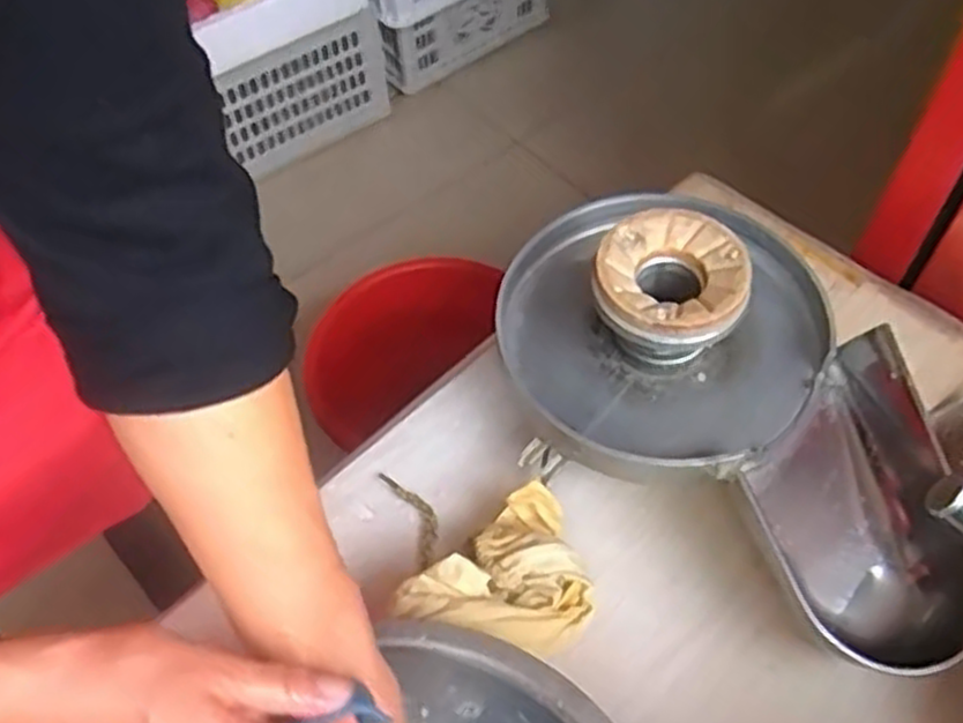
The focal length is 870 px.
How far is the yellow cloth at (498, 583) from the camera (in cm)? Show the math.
Endpoints: (395, 616), (548, 487)
Actual span ≈ 13.3 cm
Span in pixels = √((548 − 395)² + (616 − 487)²) = 200 px
Distance = focal length × actual span / span in pixels = 870 × 13.3 / 200 = 57.9 cm
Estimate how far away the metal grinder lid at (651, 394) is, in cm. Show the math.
Endpoints: (495, 336), (834, 336)
Actual span ≈ 24.5 cm
Span in pixels = 834 − 495 = 339 px
Distance = focal length × actual span / span in pixels = 870 × 24.5 / 339 = 62.9 cm
